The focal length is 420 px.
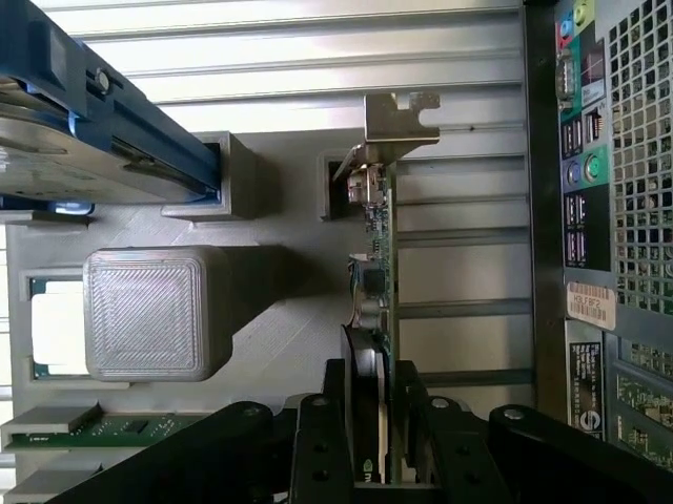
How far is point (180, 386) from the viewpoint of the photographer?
9.05 inches

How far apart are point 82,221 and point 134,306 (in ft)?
0.571

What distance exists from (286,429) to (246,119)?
0.594 feet

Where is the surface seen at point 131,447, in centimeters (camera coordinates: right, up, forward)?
(-10.2, -9.6, 20.5)

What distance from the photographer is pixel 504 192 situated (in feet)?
0.743

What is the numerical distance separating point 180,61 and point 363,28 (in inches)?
4.11

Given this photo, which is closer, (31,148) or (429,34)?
(31,148)

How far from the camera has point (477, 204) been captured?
228 millimetres

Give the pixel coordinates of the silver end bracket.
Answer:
(398,123)

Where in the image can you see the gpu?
(380,275)

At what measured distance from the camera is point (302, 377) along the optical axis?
0.742ft

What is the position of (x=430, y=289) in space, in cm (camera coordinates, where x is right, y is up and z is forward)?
(5.3, -1.8, 23.0)

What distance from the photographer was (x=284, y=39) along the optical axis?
22.9 cm

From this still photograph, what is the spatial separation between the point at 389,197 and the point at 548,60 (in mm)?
132

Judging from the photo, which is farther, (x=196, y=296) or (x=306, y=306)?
(x=306, y=306)

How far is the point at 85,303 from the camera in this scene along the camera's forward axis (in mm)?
85

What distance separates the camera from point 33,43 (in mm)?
77

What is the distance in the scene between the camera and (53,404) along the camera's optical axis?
9.00 inches

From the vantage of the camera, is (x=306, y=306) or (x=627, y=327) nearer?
(x=627, y=327)
